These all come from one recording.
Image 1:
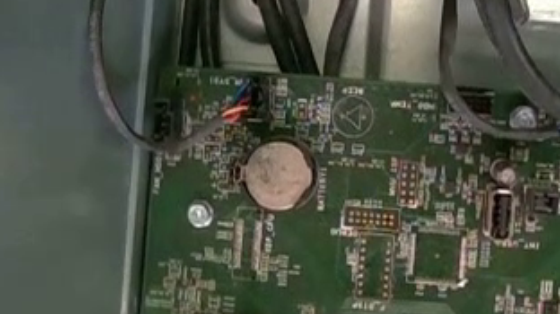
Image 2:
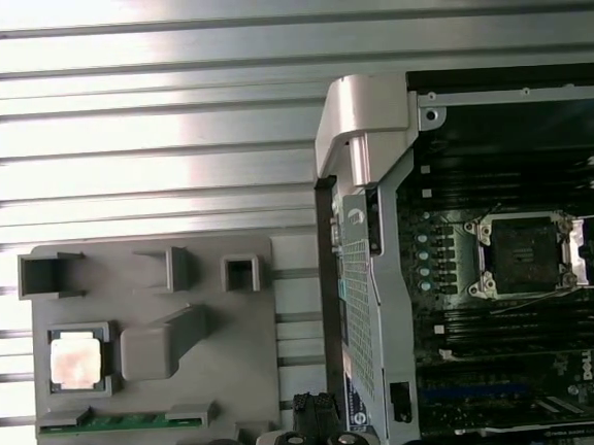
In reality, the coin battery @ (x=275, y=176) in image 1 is 22 millimetres wide.
